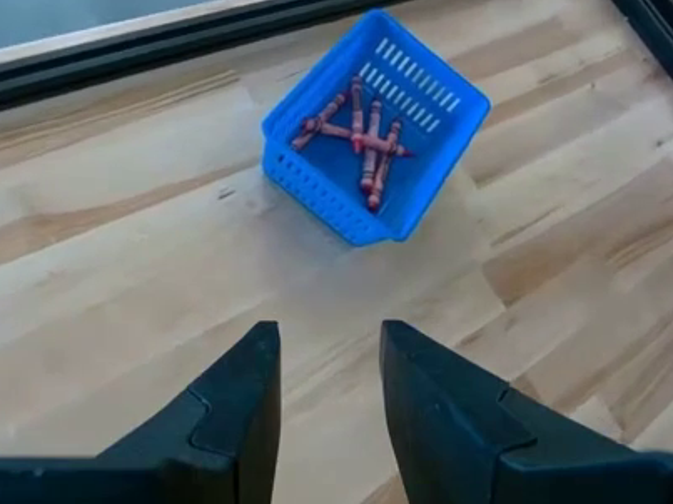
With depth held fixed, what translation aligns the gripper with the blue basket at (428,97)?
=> right by 0.099 m, up by 0.027 m
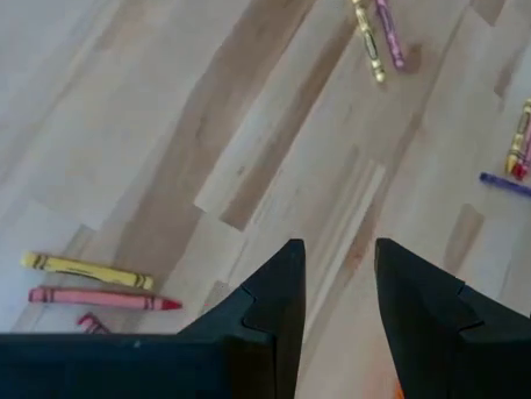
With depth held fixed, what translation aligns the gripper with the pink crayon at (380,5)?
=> right by 0.056 m, up by 0.101 m
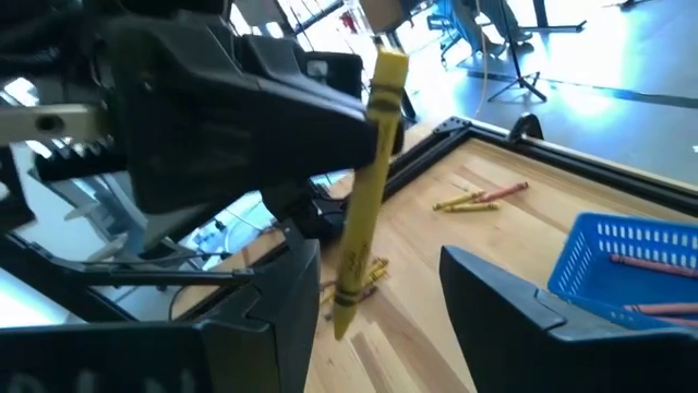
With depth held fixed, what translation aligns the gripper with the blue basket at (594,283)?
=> right by 0.255 m, down by 0.171 m
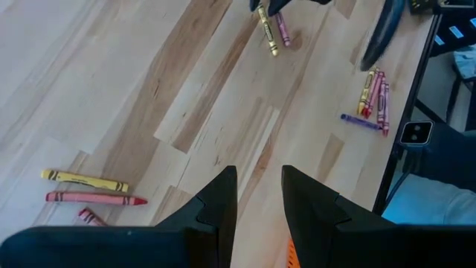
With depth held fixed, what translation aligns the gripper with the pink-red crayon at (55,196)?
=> left by 0.189 m, down by 0.079 m
